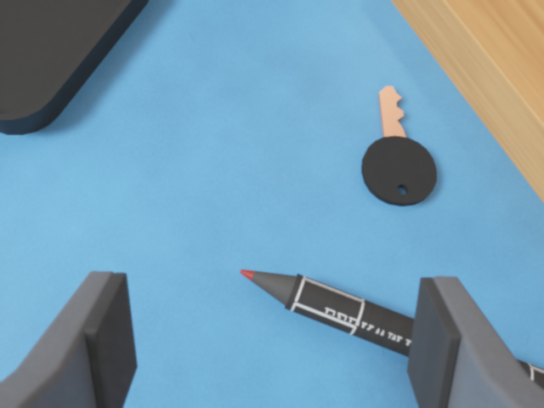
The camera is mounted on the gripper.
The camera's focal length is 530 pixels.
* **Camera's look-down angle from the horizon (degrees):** 67
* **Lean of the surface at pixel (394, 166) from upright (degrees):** 90
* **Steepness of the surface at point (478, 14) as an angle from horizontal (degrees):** 0
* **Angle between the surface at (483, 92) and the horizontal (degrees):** 90
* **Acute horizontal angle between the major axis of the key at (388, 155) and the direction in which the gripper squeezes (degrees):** 70
